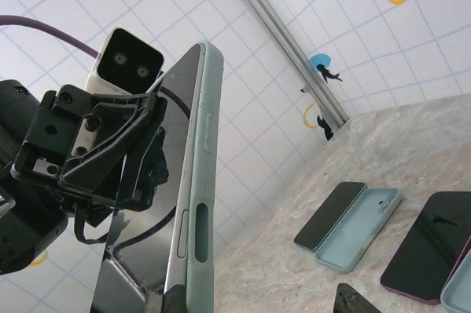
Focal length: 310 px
Does nudging the purple-rimmed phone at (436, 245) on its right side, as the camera sees it, move it closer or farther, relative to the dark phone at (330, 216)?
(1) closer (2) farther
1
Would light from a torch held at the purple-rimmed phone at (436, 245) have to travel left or right across the picture to reach the dark phone at (330, 216)?
(1) right (2) left
2
If a background remover erased everything farther away than the nearer of the purple-rimmed phone at (436, 245) and the dark phone at (330, 216), would the purple-rimmed phone at (436, 245) be erased?
(1) no (2) yes
1
Moving at the same steady speed straight from the camera, which could the gripper reach last, the dark phone at (330, 216) or the purple-rimmed phone at (436, 245)?
(1) the purple-rimmed phone (2) the dark phone
2
